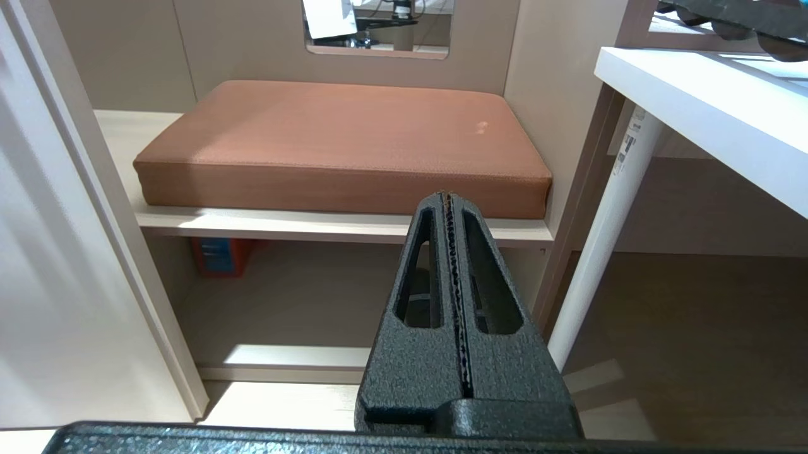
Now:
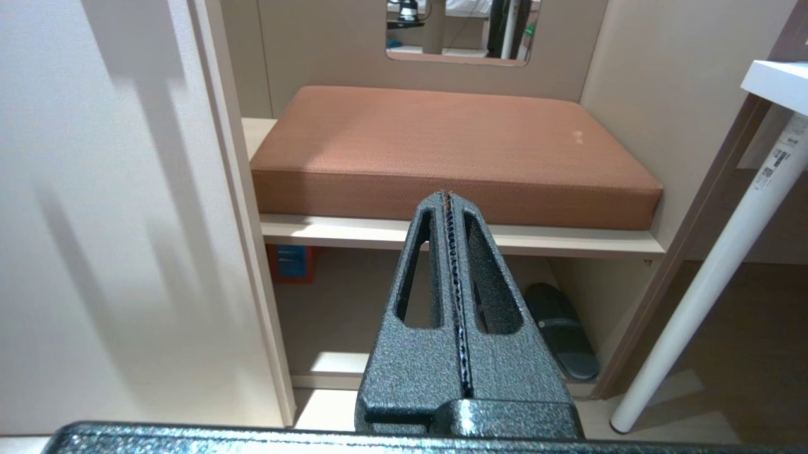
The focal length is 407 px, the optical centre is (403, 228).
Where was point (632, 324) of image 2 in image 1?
[533, 313]
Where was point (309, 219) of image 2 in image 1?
[200, 211]
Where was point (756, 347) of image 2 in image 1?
[682, 336]
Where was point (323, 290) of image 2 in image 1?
[251, 284]
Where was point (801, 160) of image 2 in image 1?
[647, 145]
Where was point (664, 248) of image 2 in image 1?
[552, 236]
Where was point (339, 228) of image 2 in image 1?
[229, 219]
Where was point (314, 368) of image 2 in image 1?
[228, 360]
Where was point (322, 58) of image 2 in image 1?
[242, 53]
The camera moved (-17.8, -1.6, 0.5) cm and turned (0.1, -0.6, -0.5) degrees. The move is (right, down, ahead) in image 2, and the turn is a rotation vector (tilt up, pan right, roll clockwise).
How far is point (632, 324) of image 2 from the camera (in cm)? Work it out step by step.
Same point in image 1: (533, 313)
Lens distortion: small
Corrected for the turn = (533, 313) rotated by (-0.1, 0.6, 0.5) degrees = (537, 315)
Parallax in x = 537 − 632 = -95 px
Pixels from centre = 537 − 403 = 134 px
Depth = (focal length × move right − pixels from centre × move ahead) / parallax = (407 × (-17.8) − 134 × 0.5) / (-95) = (-7244.6 − 67) / (-95) = -7311.6 / (-95) = 77.0 cm
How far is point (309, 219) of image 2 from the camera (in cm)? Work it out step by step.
Same point in image 1: (200, 211)
Lens distortion: small
Corrected for the turn = (200, 211) rotated by (-0.1, 0.6, 0.5) degrees = (205, 210)
Parallax in x = 205 − 309 = -104 px
Pixels from centre = 205 − 403 = -198 px
Depth = (focal length × move right − pixels from centre × move ahead) / parallax = (407 × (-17.8) − (-198) × 0.5) / (-104) = (-7244.6 − (-99)) / (-104) = -7145.6 / (-104) = 68.7 cm
